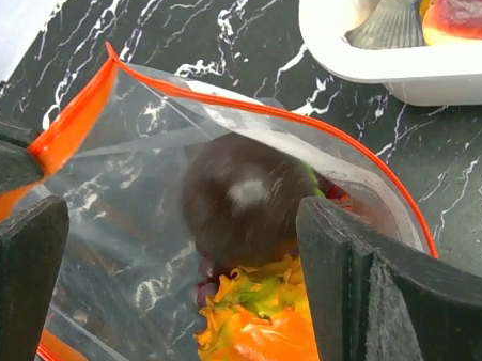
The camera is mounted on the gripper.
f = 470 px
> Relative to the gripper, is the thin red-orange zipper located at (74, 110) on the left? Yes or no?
yes
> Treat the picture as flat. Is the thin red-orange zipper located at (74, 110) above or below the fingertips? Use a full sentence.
In the picture, the thin red-orange zipper located at (74, 110) is above the fingertips.
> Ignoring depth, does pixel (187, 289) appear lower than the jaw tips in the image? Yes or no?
Yes.
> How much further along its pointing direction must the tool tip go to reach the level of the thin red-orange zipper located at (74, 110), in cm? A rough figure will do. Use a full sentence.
The gripper's remaining advance to be level with the thin red-orange zipper located at (74, 110) is 3 cm.
